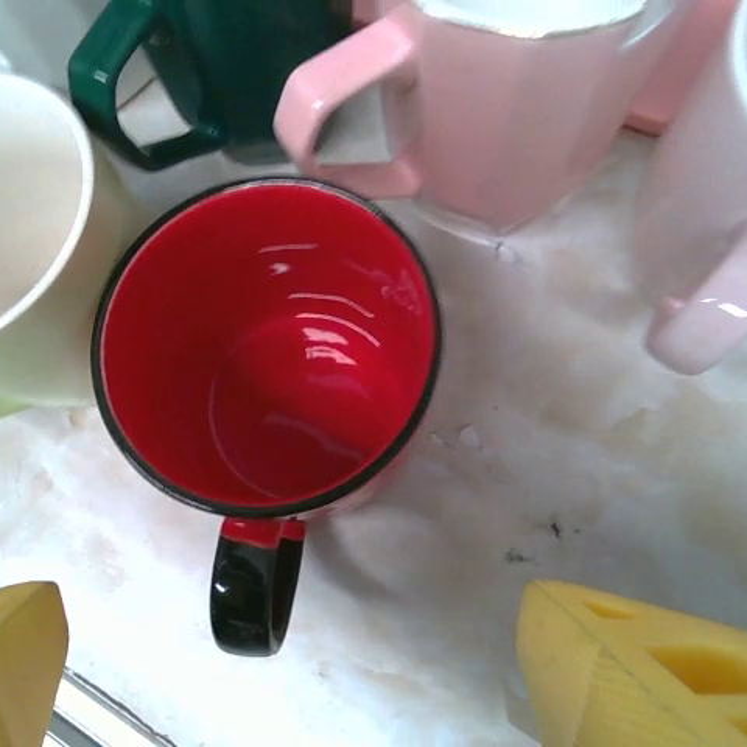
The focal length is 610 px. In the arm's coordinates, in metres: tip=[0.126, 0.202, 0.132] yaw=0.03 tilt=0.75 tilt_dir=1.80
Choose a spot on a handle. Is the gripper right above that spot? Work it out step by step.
Handle: at (260, 551)
Spot straight below the gripper: (354, 581)
Gap right in the image ≈ -0.016 m
Gap up in the image ≈ 0.009 m
Image right, in the arm's axes = (cos(yaw), sin(yaw)) = (cos(0.03), sin(0.03)) = (1.000, 0.030)
Image up, in the arm's axes = (-sin(yaw), cos(yaw)) = (-0.030, 1.000)
Move = gap right × image right + gap up × image up = -0.016 × (1.000, 0.030) + 0.009 × (-0.030, 1.000) = (-0.016, 0.009) m
Target = tip + move = (0.126, 0.202) + (-0.016, 0.009) = (0.110, 0.211) m
Length of the move = √((-0.016)² + 0.009²) = 0.018 m
Lined up (within 0.02 m)? 0.018 < 0.02, so yes
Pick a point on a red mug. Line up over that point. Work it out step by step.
Red mug: at (266, 335)
Spot straight below the gripper: (354, 581)
Gap right in the image ≈ -0.028 m
Gap up in the image ≈ 0.088 m
Image right, in the arm's axes = (cos(yaw), sin(yaw)) = (cos(0.03), sin(0.03)) = (1.000, 0.030)
Image up, in the arm's axes = (-sin(yaw), cos(yaw)) = (-0.030, 1.000)
Move = gap right × image right + gap up × image up = -0.028 × (1.000, 0.030) + 0.088 × (-0.030, 1.000) = (-0.031, 0.087) m
Target = tip + move = (0.126, 0.202) + (-0.031, 0.087) = (0.095, 0.289) m
Length of the move = √((-0.031)² + 0.087²) = 0.092 m
Lined up before moving (within 0.02 m)? 0.092 ≥ 0.02, so no
